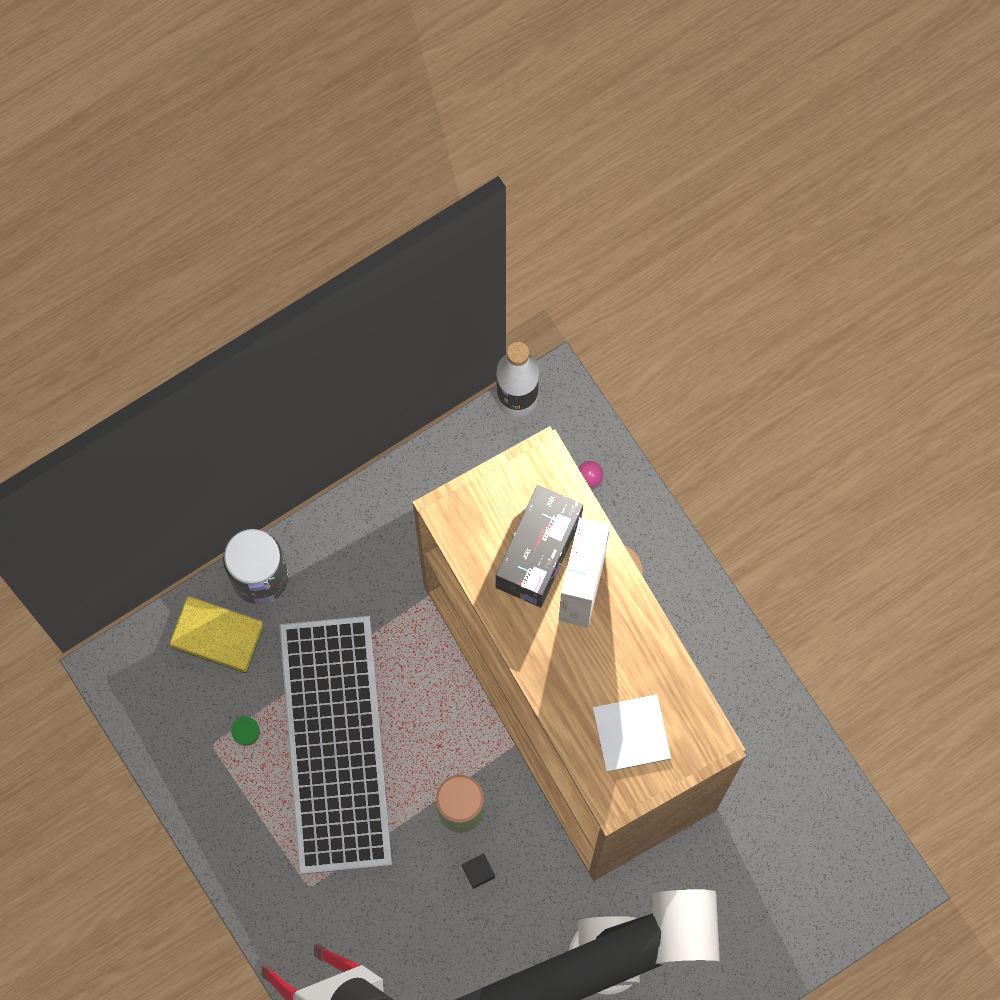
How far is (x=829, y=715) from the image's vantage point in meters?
4.799

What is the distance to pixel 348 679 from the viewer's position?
13.375 ft

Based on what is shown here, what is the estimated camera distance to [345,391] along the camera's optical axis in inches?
175.13

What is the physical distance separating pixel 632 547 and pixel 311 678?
1.638ft

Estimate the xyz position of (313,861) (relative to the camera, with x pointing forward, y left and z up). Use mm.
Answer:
(4016, 261, -507)

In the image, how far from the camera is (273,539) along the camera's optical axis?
13.128ft

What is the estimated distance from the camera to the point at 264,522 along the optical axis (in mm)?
4854

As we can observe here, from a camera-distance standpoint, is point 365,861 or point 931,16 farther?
point 931,16

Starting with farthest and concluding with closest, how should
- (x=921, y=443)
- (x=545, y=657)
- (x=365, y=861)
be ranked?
(x=921, y=443)
(x=365, y=861)
(x=545, y=657)

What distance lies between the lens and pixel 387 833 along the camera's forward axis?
13.214ft

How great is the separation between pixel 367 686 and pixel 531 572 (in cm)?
62.3

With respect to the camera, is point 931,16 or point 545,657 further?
point 931,16

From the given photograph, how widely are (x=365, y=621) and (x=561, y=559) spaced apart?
59.7 centimetres

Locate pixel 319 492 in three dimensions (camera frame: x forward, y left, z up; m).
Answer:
(4.892, 0.308, 0.013)

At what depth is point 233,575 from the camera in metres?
3.989

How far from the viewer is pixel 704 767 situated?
139.52 inches

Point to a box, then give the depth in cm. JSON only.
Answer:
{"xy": [583, 572], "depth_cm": 342.9}

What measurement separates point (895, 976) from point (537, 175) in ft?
4.945
